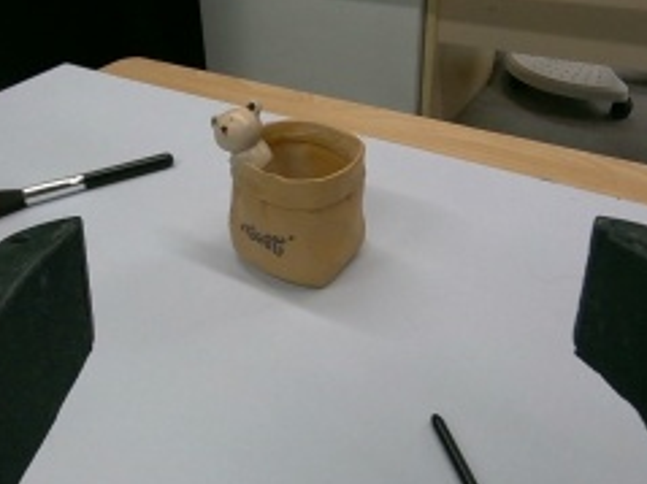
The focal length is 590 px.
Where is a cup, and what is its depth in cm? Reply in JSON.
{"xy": [299, 206], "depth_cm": 31.8}
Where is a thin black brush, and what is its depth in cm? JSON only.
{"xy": [466, 469], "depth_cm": 24.8}
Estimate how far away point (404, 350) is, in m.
0.308
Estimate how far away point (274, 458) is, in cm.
26.2
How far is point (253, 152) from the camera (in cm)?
32.7
